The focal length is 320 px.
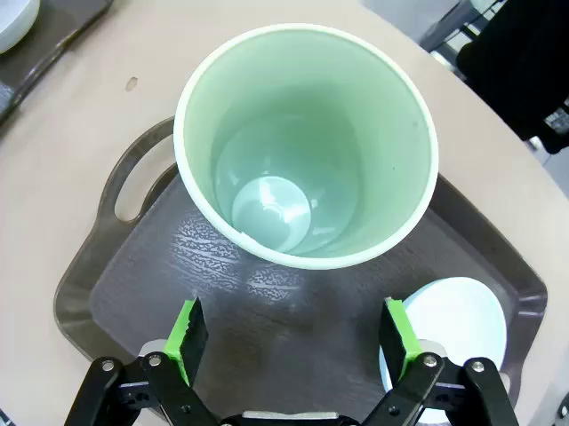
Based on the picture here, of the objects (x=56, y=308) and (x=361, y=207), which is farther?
(x=56, y=308)

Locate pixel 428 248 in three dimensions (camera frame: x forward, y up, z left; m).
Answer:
(0.271, -0.026, -0.125)

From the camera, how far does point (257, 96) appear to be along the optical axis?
14.0 cm

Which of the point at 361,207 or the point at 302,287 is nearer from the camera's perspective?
the point at 361,207

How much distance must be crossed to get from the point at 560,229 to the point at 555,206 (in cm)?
3.0

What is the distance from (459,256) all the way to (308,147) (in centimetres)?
19.0

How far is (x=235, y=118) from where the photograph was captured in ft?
0.483

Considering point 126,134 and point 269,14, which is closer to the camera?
point 126,134

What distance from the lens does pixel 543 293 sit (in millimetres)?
257

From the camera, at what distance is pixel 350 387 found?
0.241 m

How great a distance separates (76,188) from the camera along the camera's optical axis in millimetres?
240

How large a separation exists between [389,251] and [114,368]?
229 mm

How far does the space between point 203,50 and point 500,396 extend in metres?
0.331

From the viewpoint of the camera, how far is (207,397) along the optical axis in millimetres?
226

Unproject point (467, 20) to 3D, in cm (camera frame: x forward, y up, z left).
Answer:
(103.0, 83.8, -75.1)

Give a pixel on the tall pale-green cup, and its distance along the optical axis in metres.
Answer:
(306, 142), 0.181 metres

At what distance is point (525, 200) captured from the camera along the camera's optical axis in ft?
0.982

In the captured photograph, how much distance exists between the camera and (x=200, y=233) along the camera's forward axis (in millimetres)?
244
